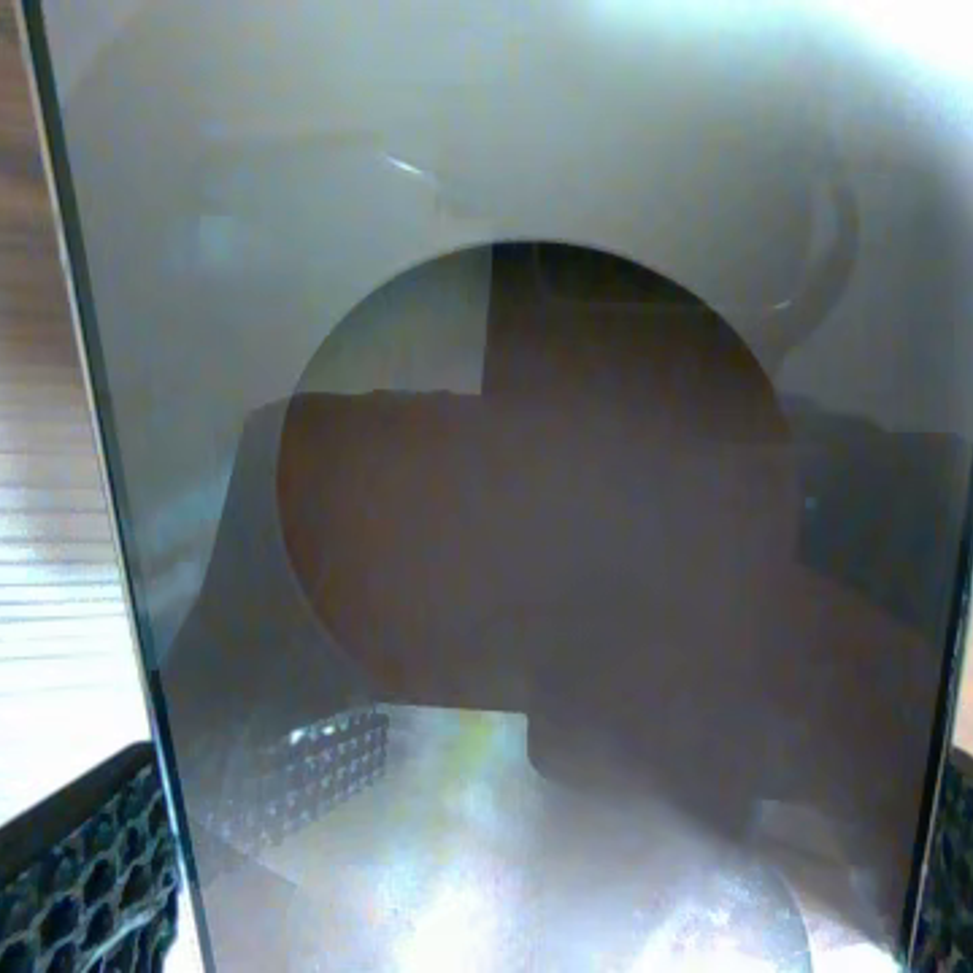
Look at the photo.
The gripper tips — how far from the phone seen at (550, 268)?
2.2 inches.
